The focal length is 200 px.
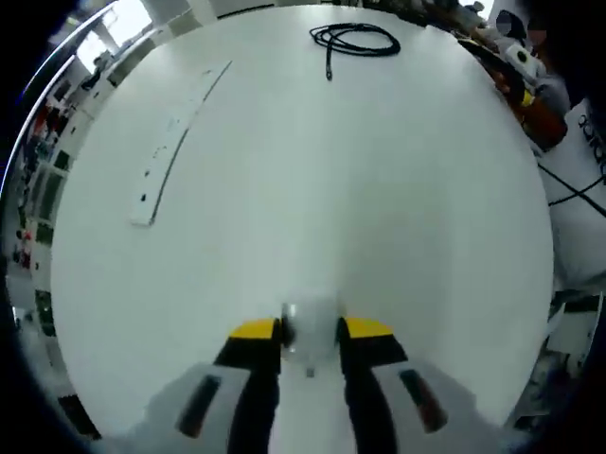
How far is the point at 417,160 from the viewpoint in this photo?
166 millimetres

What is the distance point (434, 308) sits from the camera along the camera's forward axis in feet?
0.436

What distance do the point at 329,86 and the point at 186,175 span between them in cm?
19.6

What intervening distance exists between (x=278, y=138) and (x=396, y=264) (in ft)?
0.515

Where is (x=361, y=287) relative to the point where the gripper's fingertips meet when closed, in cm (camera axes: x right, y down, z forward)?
(4.4, -0.4, 1.9)

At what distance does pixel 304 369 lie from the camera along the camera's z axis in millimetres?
129

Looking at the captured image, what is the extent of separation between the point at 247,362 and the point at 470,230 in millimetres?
206

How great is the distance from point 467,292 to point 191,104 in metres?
0.406

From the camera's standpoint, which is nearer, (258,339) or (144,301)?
(258,339)

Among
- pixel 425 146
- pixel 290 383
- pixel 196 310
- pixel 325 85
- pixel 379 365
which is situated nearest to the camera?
pixel 379 365

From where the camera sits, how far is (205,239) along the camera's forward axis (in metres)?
0.162

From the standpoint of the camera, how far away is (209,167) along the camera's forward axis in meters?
0.181

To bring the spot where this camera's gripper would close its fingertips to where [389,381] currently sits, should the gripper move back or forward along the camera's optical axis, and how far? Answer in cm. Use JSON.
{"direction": "back", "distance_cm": 7.4}

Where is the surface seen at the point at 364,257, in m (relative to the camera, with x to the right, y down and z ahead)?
(0.044, 0.024, 0.149)

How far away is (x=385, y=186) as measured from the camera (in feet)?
0.530

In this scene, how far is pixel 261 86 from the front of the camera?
20.8 centimetres

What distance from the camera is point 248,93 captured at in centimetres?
20.7

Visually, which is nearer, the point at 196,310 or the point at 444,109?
the point at 196,310

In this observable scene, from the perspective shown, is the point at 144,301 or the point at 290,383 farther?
the point at 144,301

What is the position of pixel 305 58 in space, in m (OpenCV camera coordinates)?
(-0.003, -0.255, 0.222)

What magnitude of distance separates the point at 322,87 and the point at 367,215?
16.8cm

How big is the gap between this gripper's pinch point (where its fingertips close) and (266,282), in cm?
3.9

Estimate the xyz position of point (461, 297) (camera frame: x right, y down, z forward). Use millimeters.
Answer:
(139, 64, 132)

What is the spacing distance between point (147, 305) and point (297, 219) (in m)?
0.188

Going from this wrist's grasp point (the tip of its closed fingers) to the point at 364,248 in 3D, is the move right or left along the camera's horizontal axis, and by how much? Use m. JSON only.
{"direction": "right", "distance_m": 0.047}

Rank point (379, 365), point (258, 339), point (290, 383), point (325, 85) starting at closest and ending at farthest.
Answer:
1. point (379, 365)
2. point (258, 339)
3. point (290, 383)
4. point (325, 85)

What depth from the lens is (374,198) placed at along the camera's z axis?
6.30 inches
